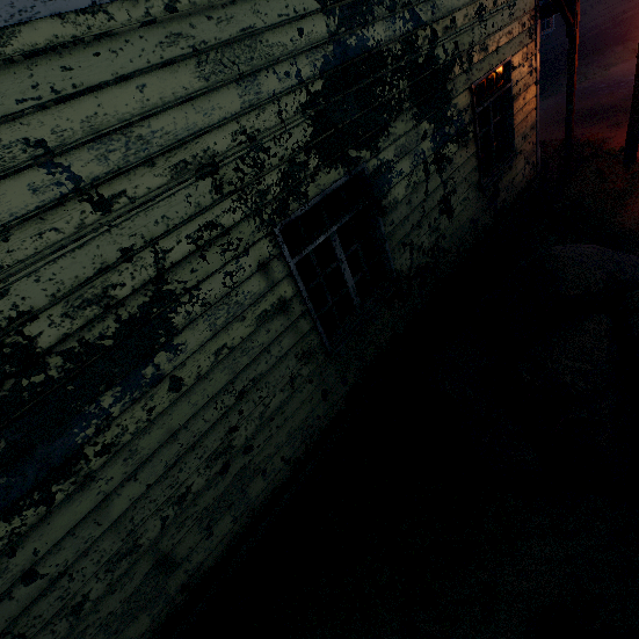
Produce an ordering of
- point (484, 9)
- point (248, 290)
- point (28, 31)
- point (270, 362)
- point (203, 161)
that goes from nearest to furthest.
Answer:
point (28, 31) < point (203, 161) < point (248, 290) < point (270, 362) < point (484, 9)

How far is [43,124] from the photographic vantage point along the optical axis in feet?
6.86

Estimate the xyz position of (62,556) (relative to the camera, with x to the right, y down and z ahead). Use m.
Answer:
(-1.74, 1.60, 2.48)

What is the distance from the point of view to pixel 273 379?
356 centimetres

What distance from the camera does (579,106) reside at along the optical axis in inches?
519

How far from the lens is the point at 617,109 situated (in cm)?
1173

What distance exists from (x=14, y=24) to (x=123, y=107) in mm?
546

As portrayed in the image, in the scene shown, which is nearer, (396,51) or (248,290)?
(248,290)

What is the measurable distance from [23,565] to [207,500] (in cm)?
127

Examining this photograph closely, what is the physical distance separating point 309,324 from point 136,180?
1945 mm

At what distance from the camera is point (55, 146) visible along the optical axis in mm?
2128

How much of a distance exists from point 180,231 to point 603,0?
24.3 metres

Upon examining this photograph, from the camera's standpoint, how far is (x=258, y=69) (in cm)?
292

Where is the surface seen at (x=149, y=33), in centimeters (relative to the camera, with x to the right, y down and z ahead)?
(-105, -176, 238)

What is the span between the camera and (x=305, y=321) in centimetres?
374

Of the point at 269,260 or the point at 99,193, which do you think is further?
the point at 269,260

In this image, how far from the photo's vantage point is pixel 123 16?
2265 millimetres

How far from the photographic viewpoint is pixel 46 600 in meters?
2.46

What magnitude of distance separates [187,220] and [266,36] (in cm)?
157

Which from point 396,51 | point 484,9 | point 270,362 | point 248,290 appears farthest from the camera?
point 484,9

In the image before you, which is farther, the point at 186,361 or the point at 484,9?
the point at 484,9

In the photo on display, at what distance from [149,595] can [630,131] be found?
1171 centimetres

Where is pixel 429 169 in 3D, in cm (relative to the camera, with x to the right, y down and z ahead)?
(143, -193, 485)
